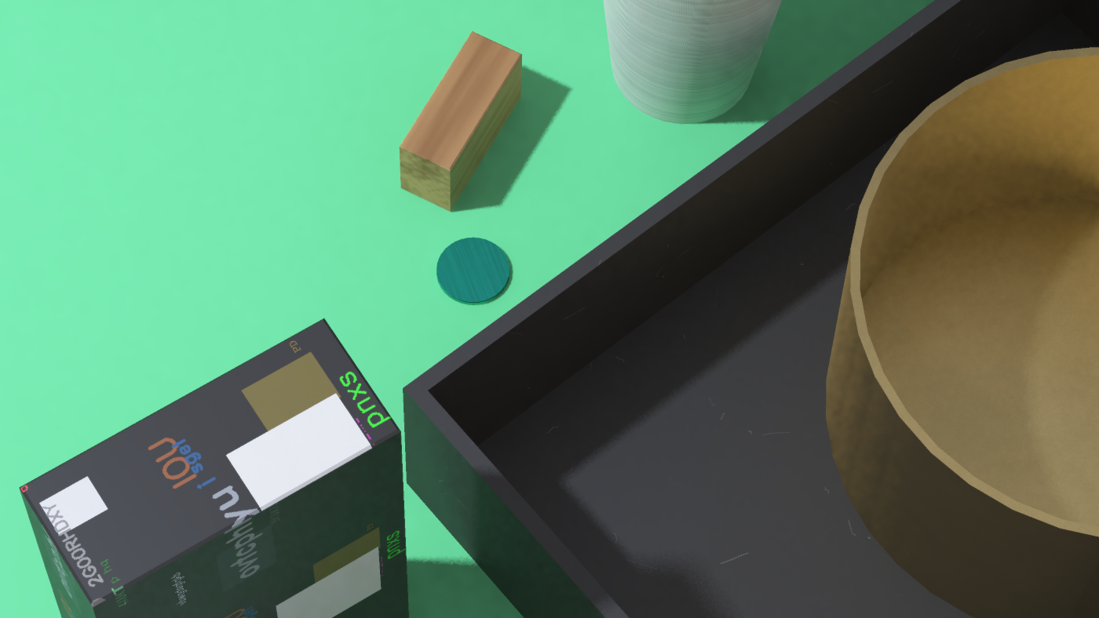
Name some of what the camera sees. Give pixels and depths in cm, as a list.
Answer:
- block (461, 121): 105.0 cm

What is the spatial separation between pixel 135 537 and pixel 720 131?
33.7cm

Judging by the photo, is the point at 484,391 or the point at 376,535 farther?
the point at 484,391

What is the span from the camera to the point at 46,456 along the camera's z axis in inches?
40.35

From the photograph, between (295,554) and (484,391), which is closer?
(295,554)

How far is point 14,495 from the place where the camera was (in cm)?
101.9

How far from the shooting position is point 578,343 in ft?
3.346

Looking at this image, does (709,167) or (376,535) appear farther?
(709,167)

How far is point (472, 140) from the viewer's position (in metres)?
1.053

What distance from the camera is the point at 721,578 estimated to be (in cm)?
100.9

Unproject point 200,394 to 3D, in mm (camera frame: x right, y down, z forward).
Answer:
(-95, 23, 840)

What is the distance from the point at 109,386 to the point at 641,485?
7.13 inches

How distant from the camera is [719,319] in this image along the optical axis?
105.0cm

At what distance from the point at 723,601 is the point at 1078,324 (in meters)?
0.158

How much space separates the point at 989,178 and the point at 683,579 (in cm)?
17.4

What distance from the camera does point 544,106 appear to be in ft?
3.572

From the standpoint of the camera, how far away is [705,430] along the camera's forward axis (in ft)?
3.386

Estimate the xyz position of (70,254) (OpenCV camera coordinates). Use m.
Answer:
(-0.163, -0.019, 1.058)
